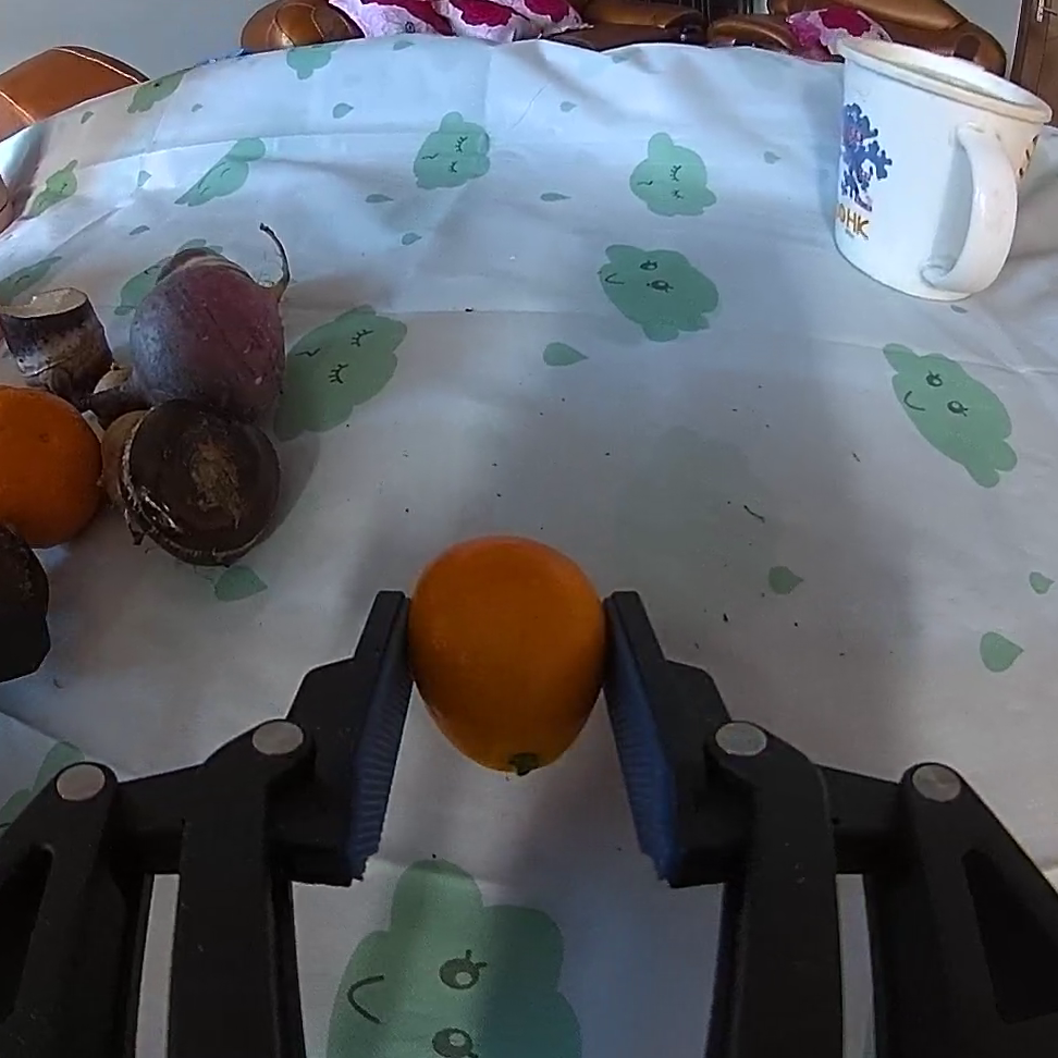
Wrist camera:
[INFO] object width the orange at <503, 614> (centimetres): 3.1
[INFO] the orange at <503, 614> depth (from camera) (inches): 3.9
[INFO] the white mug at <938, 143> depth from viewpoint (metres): 0.192
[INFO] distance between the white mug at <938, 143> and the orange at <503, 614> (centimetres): 23.2
